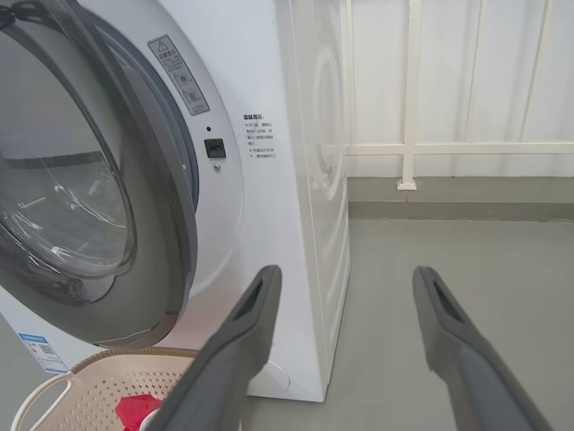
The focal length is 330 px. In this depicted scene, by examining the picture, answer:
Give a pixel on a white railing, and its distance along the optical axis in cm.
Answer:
(512, 147), 116.8 cm

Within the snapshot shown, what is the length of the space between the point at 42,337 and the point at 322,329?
0.547 m

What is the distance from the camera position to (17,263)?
21.41 inches

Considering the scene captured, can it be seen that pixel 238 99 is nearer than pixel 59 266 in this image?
Yes

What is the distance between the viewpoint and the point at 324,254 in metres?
0.540

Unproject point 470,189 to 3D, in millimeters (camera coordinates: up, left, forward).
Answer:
(107, -731, 1254)

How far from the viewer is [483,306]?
0.746 meters

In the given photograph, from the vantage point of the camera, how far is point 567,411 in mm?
471

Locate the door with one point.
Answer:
(163, 248)

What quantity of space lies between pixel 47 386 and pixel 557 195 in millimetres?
1519

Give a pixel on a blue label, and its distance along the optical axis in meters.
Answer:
(42, 350), 0.702 meters

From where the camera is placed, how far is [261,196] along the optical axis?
0.410 meters

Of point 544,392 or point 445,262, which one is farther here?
point 445,262

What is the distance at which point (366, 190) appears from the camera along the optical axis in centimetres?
134.8

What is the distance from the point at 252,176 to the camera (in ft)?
1.319

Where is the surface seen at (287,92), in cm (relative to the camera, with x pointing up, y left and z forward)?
(12.7, -0.1, 36.1)

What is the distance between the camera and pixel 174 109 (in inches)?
16.28

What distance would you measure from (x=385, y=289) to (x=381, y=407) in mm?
364

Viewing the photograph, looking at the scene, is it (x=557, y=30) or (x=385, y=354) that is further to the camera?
(x=557, y=30)

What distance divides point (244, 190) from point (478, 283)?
0.741m
